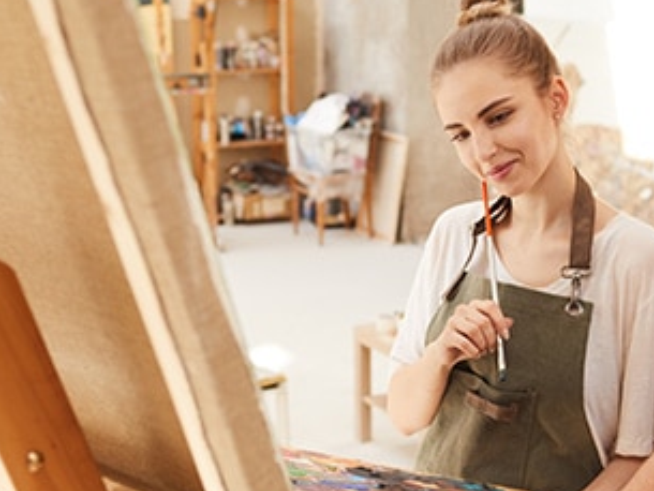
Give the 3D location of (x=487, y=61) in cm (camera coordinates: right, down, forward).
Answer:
(24, -27, 160)

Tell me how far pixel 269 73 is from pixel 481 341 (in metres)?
7.78

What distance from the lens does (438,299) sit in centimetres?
174

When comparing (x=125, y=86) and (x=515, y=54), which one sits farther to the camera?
(x=515, y=54)

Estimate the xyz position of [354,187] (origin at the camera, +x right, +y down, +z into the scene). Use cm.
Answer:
(22, -44, 837)

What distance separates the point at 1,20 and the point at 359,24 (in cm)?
810

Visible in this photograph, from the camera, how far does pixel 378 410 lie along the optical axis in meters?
4.79

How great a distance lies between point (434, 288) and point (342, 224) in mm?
7096

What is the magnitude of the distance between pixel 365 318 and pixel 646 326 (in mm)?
4769

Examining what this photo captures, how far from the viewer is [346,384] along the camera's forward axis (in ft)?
16.9

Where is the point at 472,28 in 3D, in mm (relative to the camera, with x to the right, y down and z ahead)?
(220, -326, 1640)

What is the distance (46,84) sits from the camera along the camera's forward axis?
69cm

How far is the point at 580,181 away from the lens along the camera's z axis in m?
1.60

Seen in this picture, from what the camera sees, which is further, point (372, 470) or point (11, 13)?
point (372, 470)

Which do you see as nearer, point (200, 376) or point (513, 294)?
point (200, 376)

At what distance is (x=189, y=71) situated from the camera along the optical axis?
29.0ft

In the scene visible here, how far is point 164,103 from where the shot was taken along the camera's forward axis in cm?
58

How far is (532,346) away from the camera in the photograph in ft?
5.06

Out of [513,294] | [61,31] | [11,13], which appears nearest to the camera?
[61,31]

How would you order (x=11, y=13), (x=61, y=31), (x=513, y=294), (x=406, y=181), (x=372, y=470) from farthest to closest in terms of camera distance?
(x=406, y=181) > (x=513, y=294) > (x=372, y=470) > (x=11, y=13) > (x=61, y=31)

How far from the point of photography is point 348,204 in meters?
8.76

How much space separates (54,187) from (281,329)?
5314 mm

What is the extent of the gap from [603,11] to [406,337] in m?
3.79
